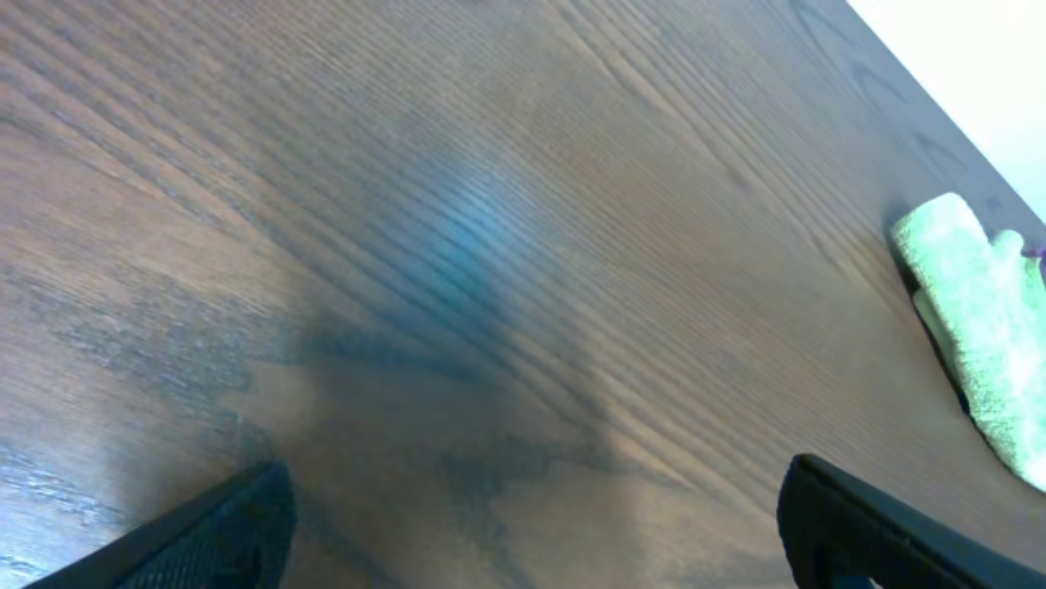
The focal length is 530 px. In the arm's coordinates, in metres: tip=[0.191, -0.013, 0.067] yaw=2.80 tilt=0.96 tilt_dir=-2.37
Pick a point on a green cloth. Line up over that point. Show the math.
Green cloth: pixel (983, 295)
Going straight down, the gripper lands at: (382, 489)
Gap right in the picture ≈ 0.395 m
Gap up in the picture ≈ 0.133 m
Picture right, in the arm's axes = (cos(yaw), sin(yaw)) = (cos(2.80), sin(2.80)) = (-0.942, 0.335)
Picture up, in the arm's axes = (-sin(yaw), cos(yaw)) = (-0.335, -0.942)
Move = gap right × picture right + gap up × picture up = 0.395 × (-0.942, 0.335) + 0.133 × (-0.335, -0.942) = (-0.417, 0.007) m
Goal = tip + move = (0.191, -0.013) + (-0.417, 0.007) = (-0.226, -0.006) m
Distance to move = √((-0.417)² + 0.007²) = 0.417 m
Lined up to begin with (within 0.02 m)? 0.417 ≥ 0.02, so no
